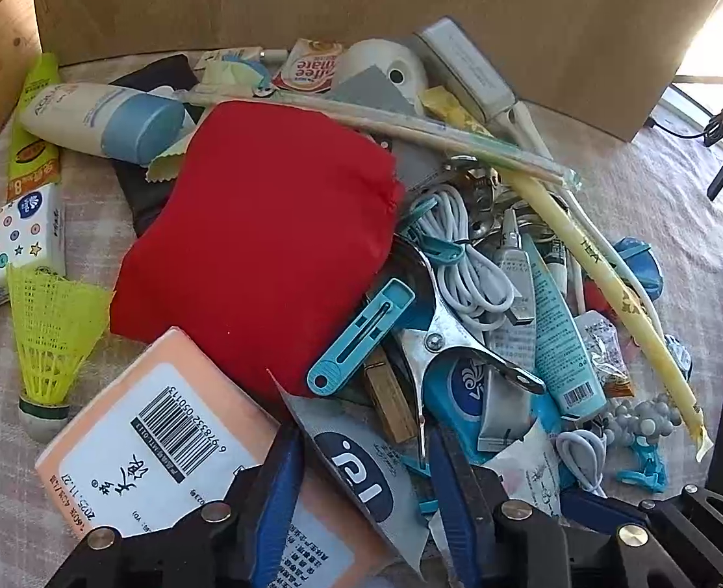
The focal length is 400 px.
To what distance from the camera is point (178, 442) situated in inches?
4.07

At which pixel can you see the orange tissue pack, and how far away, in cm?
(129, 410), 10.4 cm

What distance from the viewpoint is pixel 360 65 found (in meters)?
0.182

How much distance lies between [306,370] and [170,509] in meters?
0.068

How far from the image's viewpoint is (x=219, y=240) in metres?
0.140

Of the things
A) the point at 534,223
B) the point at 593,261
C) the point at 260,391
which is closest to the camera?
the point at 260,391

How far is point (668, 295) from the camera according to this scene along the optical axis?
23.6 cm

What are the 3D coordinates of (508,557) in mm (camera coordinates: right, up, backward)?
(28, -50, -61)

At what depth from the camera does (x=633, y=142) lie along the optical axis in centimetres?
29.8

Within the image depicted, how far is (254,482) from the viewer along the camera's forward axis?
84 mm

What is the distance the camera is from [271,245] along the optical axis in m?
0.142

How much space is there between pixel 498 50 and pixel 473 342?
0.227 metres

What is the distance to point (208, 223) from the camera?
140 mm

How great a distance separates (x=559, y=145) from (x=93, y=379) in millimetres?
332

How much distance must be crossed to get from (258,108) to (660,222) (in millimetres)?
315

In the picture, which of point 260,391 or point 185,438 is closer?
point 185,438

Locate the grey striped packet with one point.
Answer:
(356, 468)

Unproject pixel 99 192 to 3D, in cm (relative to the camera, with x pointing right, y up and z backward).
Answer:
(-14.5, 5.9, -18.2)

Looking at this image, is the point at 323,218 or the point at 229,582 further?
the point at 323,218
